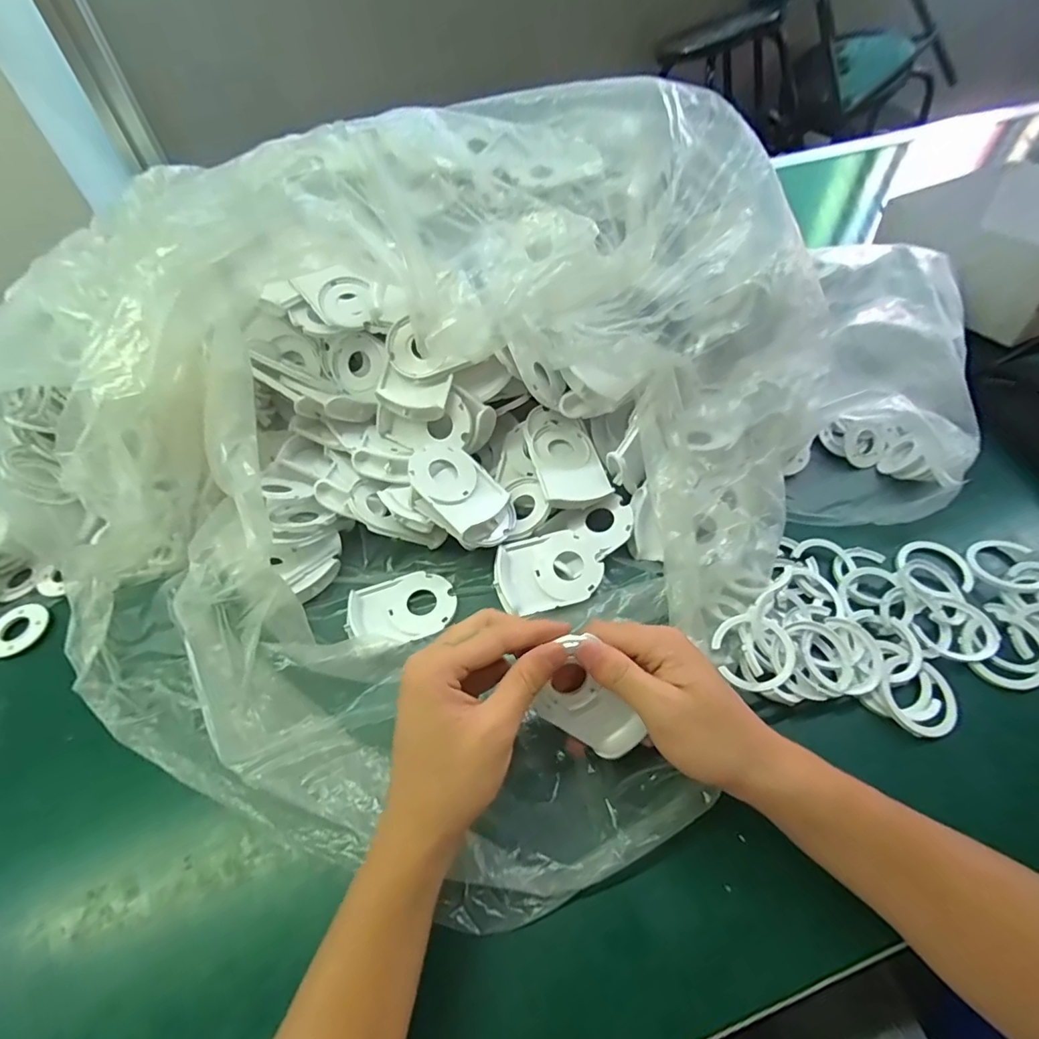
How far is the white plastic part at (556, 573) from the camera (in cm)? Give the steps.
Edge pixels: (496, 589), (603, 562)
Actual size ≈ 8.5 cm
Size in pixels = √((603 - 496)² + (589 - 562)²) = 110 px
Focal length ≈ 520 px
Depth = focal length × actual size / size in pixels = 520 × 8.5 / 110 = 40.2 cm
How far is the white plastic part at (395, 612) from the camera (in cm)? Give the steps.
Edge pixels: (346, 630), (456, 595)
Actual size ≈ 8.9 cm
Size in pixels = √((456 - 346)² + (630 - 595)²) = 115 px
Depth = focal length × actual size / size in pixels = 520 × 8.9 / 115 = 40.2 cm
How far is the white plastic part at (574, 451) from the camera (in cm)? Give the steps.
Edge pixels: (538, 407), (584, 507)
Actual size ≈ 9.2 cm
Size in pixels = √((584 - 538)² + (507 - 407)²) = 110 px
Depth = focal length × actual size / size in pixels = 520 × 9.2 / 110 = 43.5 cm
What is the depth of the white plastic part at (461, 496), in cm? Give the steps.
Edge pixels: (415, 451), (503, 539)
Actual size ≈ 9.7 cm
Size in pixels = √((503 - 415)² + (539 - 451)²) = 124 px
Depth = focal length × actual size / size in pixels = 520 × 9.7 / 124 = 40.7 cm
